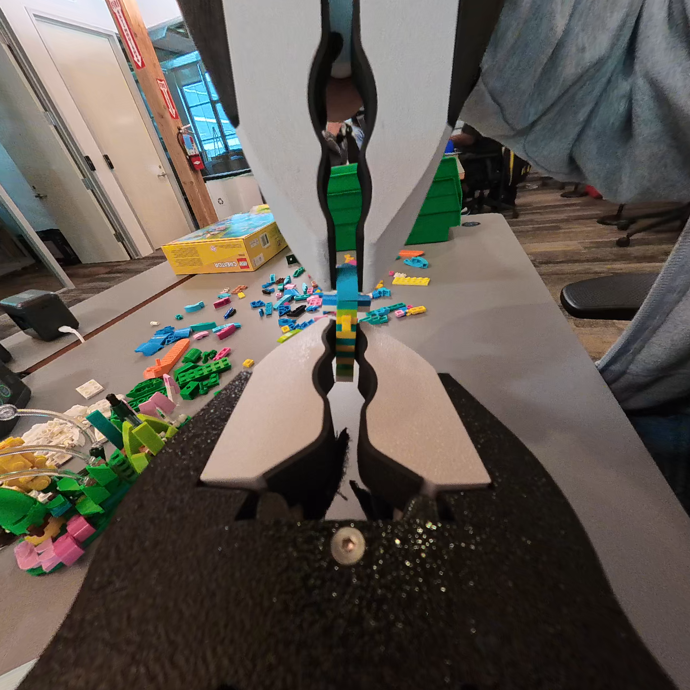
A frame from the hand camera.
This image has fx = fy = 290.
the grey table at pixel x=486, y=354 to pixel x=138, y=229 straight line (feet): 16
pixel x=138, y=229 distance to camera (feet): 13
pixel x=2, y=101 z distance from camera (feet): 10
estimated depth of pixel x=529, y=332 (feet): 1
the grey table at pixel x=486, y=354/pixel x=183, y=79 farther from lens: pixel x=183, y=79
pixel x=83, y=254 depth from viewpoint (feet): 13
